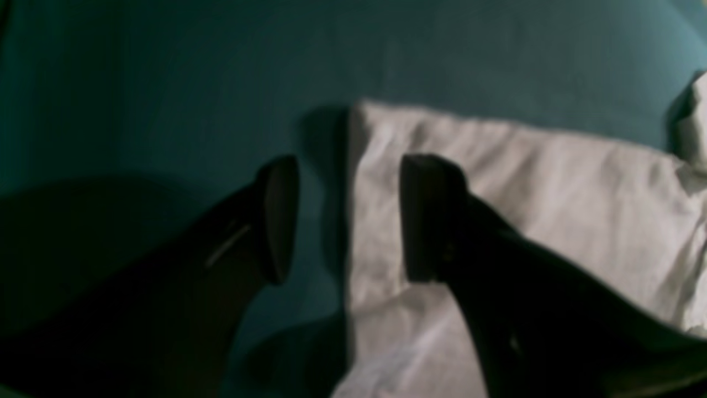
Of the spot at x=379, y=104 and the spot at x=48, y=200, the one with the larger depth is the spot at x=379, y=104.
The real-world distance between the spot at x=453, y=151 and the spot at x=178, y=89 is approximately 14 centimeters.
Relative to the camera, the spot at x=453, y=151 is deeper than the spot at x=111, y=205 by 6 centimeters.
